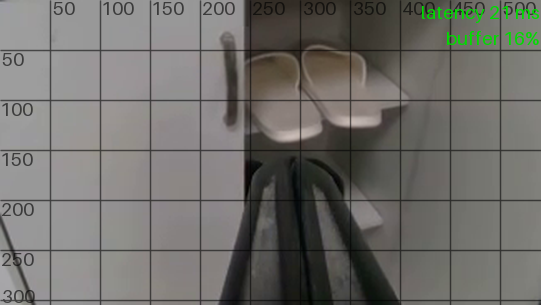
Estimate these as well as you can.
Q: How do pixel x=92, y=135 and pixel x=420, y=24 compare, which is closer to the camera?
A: pixel x=92, y=135
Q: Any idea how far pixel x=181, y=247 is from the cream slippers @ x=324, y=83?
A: 22.4 centimeters
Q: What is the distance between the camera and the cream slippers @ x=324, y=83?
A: 58.1 centimeters
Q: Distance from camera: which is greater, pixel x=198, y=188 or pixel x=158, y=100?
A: pixel x=198, y=188
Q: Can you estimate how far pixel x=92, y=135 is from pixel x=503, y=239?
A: 36.8 centimeters
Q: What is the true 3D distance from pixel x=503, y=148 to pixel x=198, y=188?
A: 26.5 centimeters
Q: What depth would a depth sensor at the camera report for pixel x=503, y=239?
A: 49.9 centimeters
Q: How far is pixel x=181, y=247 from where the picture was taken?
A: 51.2 centimeters
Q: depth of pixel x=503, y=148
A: 48.0 centimeters
